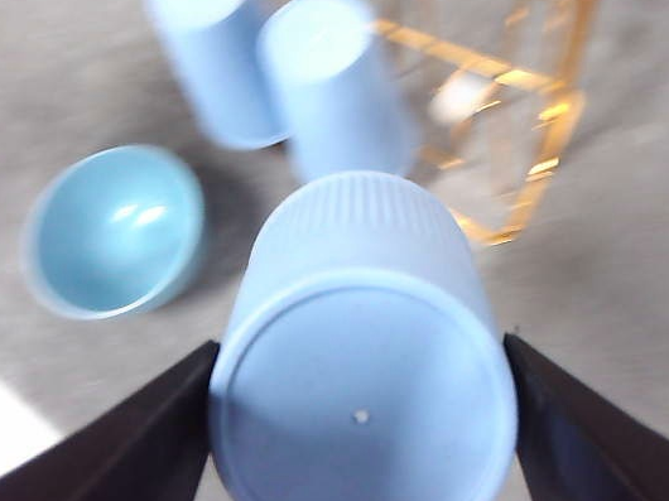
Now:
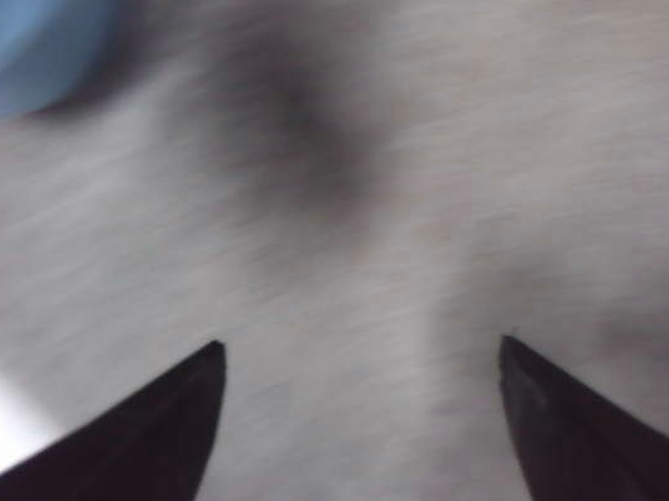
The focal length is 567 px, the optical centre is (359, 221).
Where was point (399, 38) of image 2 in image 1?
hidden
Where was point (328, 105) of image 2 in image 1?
hidden
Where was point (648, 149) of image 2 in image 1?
hidden
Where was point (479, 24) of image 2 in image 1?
hidden
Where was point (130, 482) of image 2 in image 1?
on the gripper
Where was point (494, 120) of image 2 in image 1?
hidden
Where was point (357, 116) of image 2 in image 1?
hidden
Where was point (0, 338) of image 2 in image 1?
hidden
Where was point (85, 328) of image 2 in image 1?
hidden
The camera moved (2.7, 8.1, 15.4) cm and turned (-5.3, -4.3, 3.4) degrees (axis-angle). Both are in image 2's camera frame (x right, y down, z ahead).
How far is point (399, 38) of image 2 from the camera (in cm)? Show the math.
Same point in image 1: hidden, so can't triangulate
Depth ≈ 23.4 cm
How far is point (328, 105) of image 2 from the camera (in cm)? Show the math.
Same point in image 1: hidden, so can't triangulate
Depth ≈ 23.4 cm
